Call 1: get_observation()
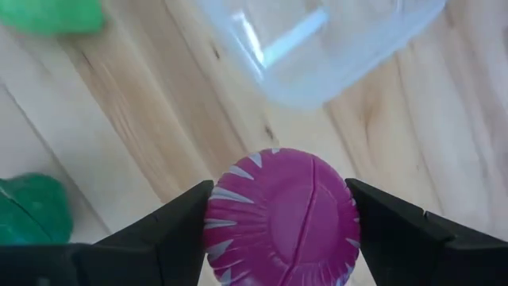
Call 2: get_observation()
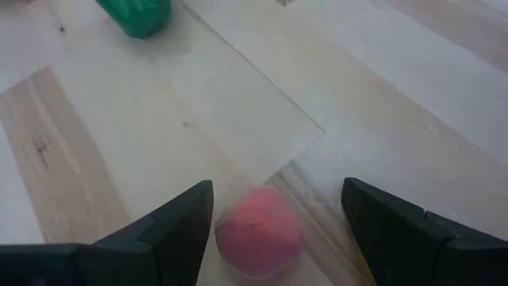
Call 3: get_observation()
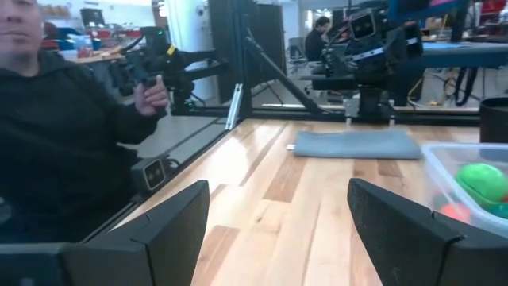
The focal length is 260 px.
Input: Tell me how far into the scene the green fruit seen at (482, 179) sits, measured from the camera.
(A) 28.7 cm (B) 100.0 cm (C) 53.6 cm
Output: (A)
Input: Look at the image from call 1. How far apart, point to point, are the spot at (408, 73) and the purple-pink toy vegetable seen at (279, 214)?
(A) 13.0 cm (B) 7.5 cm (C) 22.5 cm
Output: (C)
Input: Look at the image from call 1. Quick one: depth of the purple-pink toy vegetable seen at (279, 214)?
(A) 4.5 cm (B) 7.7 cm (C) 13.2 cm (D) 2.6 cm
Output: (B)
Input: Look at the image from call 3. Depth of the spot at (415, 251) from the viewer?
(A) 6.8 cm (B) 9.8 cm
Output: (A)
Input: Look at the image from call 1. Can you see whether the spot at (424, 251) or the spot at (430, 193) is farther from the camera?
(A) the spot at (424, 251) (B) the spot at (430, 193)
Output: (B)
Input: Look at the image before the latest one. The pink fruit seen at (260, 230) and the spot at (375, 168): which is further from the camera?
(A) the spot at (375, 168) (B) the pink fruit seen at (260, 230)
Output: (A)
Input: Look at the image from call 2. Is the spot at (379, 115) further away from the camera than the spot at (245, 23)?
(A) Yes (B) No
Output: (B)
